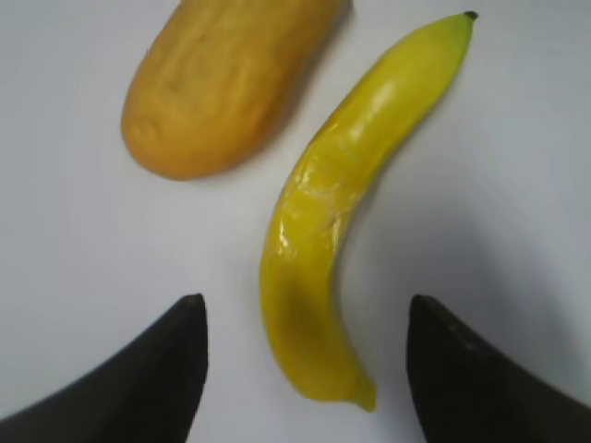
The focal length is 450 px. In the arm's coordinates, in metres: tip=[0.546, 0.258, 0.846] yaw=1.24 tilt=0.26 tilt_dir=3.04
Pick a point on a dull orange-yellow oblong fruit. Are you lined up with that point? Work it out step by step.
Dull orange-yellow oblong fruit: at (222, 83)
Where the gripper would land: (313, 272)
Error right in the image ≈ -0.033 m
Error up in the image ≈ 0.071 m
Image right, in the arm's axes = (cos(yaw), sin(yaw)) = (cos(1.24), sin(1.24)) = (0.325, 0.946)
Image up, in the arm's axes = (-sin(yaw), cos(yaw)) = (-0.946, 0.325)
Move = error right * image right + error up * image up = -0.033 * (0.325, 0.946) + 0.071 * (-0.946, 0.325) = (-0.078, -0.008) m
Goal = tip + move = (0.546, 0.258) + (-0.078, -0.008) = (0.468, 0.250) m
Distance to move = sqrt((-0.078)^2 + (-0.008)^2) = 0.078 m
Lined up (within 0.02 m)? 0.078 >= 0.02, so no
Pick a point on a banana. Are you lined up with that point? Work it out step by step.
Banana: at (323, 221)
Where the gripper would land: (313, 272)
Error right in the image ≈ 0.005 m
Error up in the image ≈ 0.021 m
Image right, in the arm's axes = (cos(yaw), sin(yaw)) = (cos(1.24), sin(1.24)) = (0.325, 0.946)
Image up, in the arm's axes = (-sin(yaw), cos(yaw)) = (-0.946, 0.325)
Move = error right * image right + error up * image up = 0.005 * (0.325, 0.946) + 0.021 * (-0.946, 0.325) = (-0.018, 0.012) m
Goal = tip + move = (0.546, 0.258) + (-0.018, 0.012) = (0.528, 0.270) m
Distance to move = sqrt((-0.018)^2 + 0.012^2) = 0.022 m
Lined up (within 0.02 m)? 0.022 >= 0.02, so no
